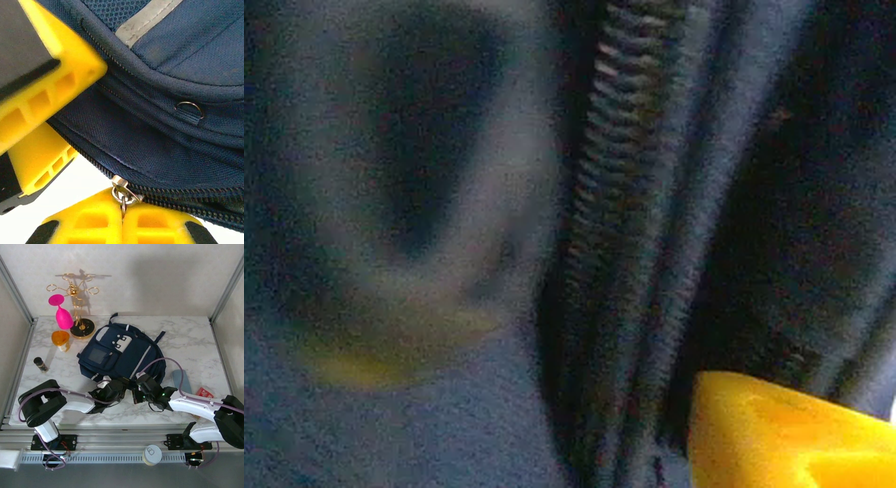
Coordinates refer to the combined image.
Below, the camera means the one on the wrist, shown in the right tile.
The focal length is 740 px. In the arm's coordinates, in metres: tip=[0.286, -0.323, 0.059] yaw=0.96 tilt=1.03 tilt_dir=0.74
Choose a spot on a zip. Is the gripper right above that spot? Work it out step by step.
Zip: pixel (636, 70)
Spot straight below the gripper: (561, 407)
Offset right in the image: about 0.008 m
Offset up in the image: about 0.047 m
Image right, in the arm's axes = (cos(yaw), sin(yaw)) = (cos(0.96), sin(0.96)) = (0.574, 0.819)
Image up, in the arm's axes = (-sin(yaw), cos(yaw)) = (-0.819, 0.574)
Move = offset right * image right + offset up * image up = 0.008 * (0.574, 0.819) + 0.047 * (-0.819, 0.574) = (-0.034, 0.034) m
Goal = tip + move = (0.286, -0.323) + (-0.034, 0.034) = (0.252, -0.289) m
Distance to move = sqrt((-0.034)^2 + 0.034^2) = 0.048 m
Lined up (within 0.02 m)? 0.048 >= 0.02, so no
